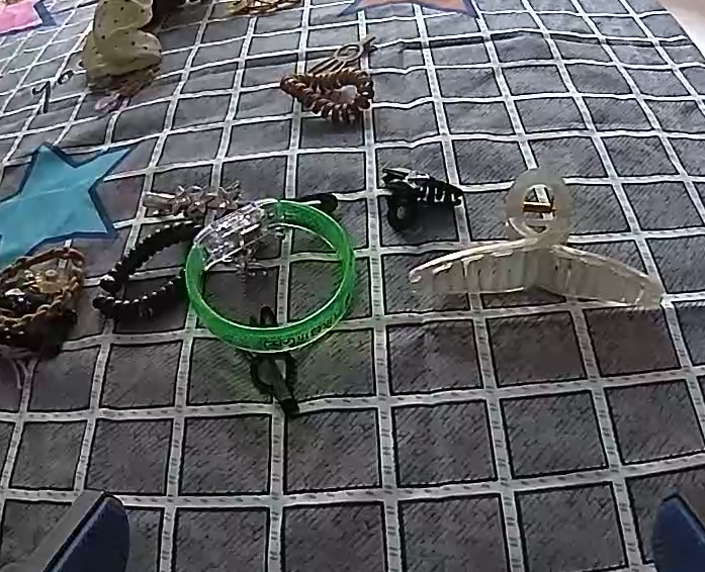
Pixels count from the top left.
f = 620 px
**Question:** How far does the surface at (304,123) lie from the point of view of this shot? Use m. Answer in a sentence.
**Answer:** The range from the camera to the surface at (304,123) is 0.368 metres.

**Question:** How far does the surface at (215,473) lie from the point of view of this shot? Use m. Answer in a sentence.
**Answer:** The range from the camera to the surface at (215,473) is 0.235 metres.

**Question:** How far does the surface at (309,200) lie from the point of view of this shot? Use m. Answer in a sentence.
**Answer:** The range from the camera to the surface at (309,200) is 0.307 metres.

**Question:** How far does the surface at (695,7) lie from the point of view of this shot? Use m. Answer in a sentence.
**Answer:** The range from the camera to the surface at (695,7) is 1.506 metres.

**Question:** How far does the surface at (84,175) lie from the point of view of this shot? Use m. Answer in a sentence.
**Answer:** The range from the camera to the surface at (84,175) is 0.368 metres.

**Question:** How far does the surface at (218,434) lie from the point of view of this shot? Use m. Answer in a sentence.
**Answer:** The range from the camera to the surface at (218,434) is 0.245 metres.

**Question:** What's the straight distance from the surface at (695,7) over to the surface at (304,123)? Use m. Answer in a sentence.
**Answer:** The actual distance between the surface at (695,7) and the surface at (304,123) is close to 1.702 metres.

